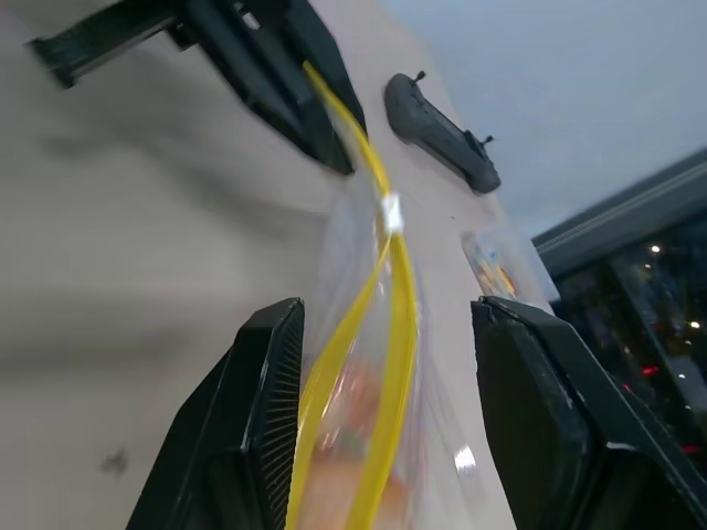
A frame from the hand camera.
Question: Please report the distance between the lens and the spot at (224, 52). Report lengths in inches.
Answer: I'd say 5.6 in.

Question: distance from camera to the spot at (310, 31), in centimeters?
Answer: I'd estimate 15.8 cm.

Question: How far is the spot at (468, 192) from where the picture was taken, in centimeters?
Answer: Somewhere near 58.8 cm.

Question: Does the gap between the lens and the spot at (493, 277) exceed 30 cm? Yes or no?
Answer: yes

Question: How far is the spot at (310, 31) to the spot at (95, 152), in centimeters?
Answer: It's about 11.3 cm.

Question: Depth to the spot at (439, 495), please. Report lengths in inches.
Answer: Estimated at 10.5 in.

